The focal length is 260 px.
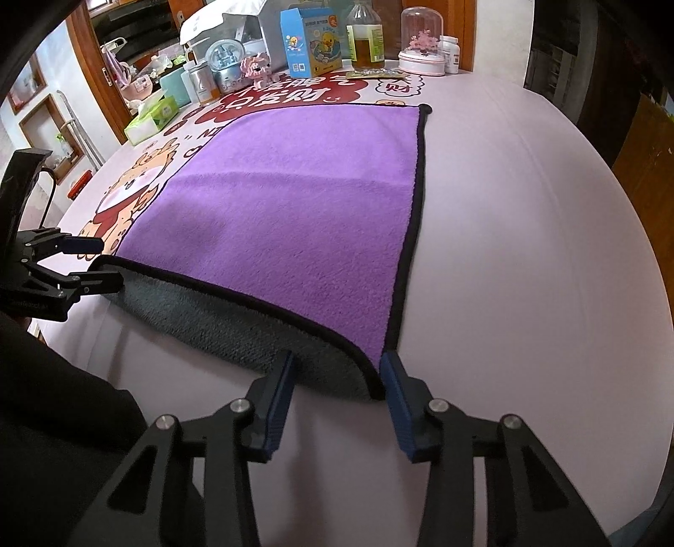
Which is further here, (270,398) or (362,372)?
(362,372)

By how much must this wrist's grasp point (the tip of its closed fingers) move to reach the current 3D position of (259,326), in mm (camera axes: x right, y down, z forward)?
(-44, -16, 5)

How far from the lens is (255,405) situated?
7.9cm

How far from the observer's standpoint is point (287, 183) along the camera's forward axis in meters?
0.21

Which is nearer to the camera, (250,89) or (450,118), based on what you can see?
(450,118)

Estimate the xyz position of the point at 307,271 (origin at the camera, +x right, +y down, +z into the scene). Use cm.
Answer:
(-1.9, -1.1, 16.2)

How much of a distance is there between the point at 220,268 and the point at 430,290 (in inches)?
5.66

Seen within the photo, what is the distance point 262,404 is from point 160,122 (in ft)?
2.18

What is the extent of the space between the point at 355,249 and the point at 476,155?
7.22 inches

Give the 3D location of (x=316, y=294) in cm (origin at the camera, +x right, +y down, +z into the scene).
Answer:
(-1.3, 0.3, 15.4)

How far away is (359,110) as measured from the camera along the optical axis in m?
0.28

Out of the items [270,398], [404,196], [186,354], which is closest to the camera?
[270,398]

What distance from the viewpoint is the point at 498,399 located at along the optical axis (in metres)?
0.11

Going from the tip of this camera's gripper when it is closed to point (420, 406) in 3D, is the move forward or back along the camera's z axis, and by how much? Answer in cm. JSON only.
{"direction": "back", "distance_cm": 5.1}

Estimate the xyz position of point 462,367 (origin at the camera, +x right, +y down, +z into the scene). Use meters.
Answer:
(0.069, 0.044, 0.126)

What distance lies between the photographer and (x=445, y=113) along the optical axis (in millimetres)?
270

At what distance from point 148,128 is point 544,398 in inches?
30.24

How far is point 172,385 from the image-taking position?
0.452 ft

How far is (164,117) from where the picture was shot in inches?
16.10

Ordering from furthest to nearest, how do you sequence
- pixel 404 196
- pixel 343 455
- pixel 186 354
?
pixel 404 196, pixel 186 354, pixel 343 455

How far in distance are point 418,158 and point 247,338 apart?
0.694ft

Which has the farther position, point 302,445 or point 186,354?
point 186,354

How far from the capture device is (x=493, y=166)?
0.21 metres

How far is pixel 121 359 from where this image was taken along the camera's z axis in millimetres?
150

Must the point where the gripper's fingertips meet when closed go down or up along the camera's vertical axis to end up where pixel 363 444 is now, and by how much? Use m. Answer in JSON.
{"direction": "down", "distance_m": 0.043}

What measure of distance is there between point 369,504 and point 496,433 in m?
0.08

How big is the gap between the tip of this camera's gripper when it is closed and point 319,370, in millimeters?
13
